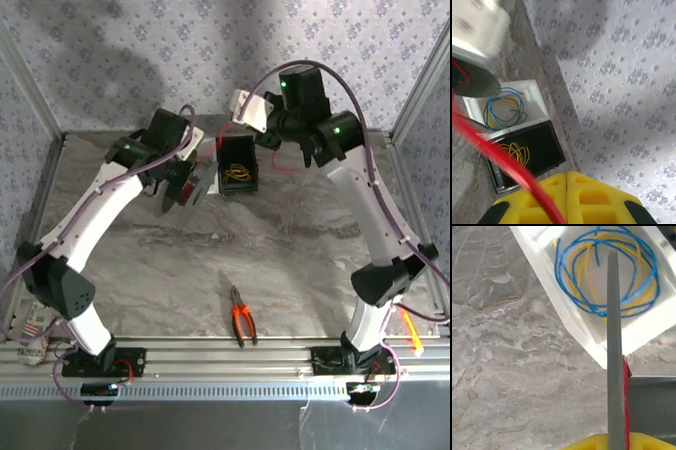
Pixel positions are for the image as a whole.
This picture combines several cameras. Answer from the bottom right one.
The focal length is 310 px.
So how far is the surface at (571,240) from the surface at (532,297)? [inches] My estimate is 3.5 in.
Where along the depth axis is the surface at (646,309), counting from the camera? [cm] The surface at (646,309) sits about 31.5 cm away.
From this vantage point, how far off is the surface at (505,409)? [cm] That's 39.0 cm.
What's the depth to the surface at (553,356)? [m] Maybe 0.376 m.
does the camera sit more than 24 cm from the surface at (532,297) Yes.
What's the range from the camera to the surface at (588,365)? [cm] The camera is 35.7 cm from the surface at (588,365).
